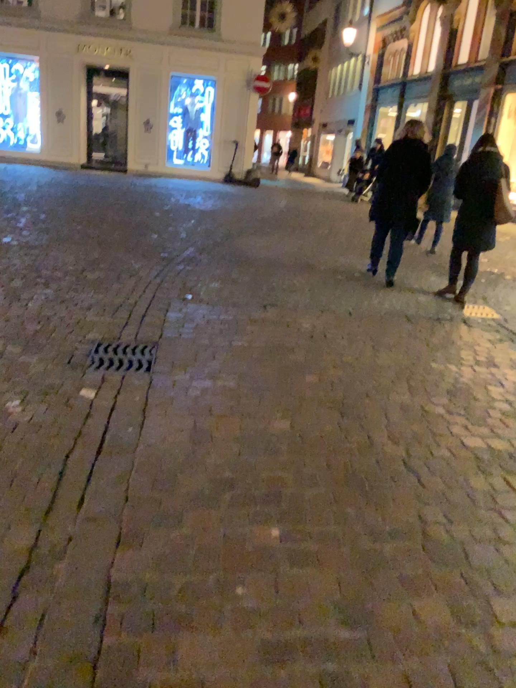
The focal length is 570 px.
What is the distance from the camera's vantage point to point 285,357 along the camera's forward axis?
11.9 feet

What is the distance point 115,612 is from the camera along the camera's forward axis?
1607 mm

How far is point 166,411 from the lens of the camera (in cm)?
283

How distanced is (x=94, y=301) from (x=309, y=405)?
2.26 meters

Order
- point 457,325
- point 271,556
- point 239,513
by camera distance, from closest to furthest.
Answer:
point 271,556, point 239,513, point 457,325

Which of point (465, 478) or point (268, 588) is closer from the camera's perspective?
point (268, 588)

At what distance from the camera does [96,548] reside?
186cm

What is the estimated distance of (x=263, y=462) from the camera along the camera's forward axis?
2416 millimetres

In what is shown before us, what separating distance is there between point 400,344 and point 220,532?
2.51 metres

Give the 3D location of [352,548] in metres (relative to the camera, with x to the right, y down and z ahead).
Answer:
(0.32, 0.72, 1.93)

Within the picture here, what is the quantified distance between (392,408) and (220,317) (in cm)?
174

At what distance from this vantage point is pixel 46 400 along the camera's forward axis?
281 cm

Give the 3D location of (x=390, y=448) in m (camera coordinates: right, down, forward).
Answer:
(0.61, 0.52, 2.61)

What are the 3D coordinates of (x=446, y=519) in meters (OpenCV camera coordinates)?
(0.71, 0.69, 2.13)

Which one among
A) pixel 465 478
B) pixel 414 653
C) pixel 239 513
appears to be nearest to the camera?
pixel 414 653

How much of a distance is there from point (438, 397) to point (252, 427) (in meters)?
1.18

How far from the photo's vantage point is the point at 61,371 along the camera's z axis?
3178 mm

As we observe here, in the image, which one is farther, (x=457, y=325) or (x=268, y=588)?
(x=457, y=325)

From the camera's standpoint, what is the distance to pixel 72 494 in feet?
6.95

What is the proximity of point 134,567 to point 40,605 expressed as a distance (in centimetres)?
29

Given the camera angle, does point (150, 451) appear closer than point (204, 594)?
No

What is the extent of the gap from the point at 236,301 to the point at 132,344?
1312mm

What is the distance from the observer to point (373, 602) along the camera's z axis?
1707mm
